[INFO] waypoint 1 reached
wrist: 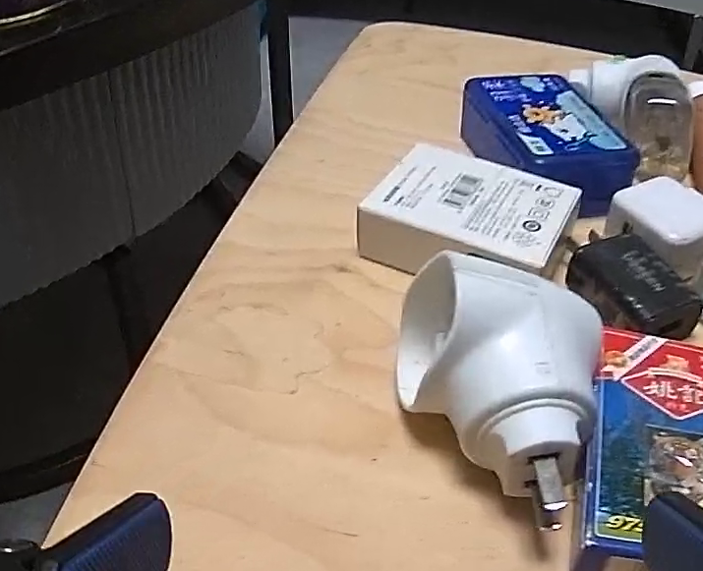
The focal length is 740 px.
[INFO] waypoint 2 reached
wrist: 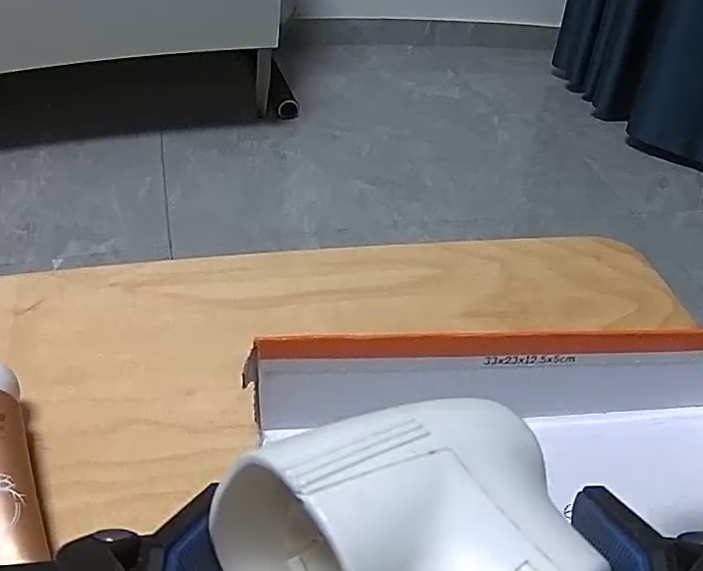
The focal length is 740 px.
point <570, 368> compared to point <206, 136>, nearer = point <570, 368>
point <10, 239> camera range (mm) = 1014
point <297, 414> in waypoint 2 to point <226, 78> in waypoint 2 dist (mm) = 1309
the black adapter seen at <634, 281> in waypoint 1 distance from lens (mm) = 258
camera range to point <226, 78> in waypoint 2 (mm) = 1480
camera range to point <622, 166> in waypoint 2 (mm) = 1351
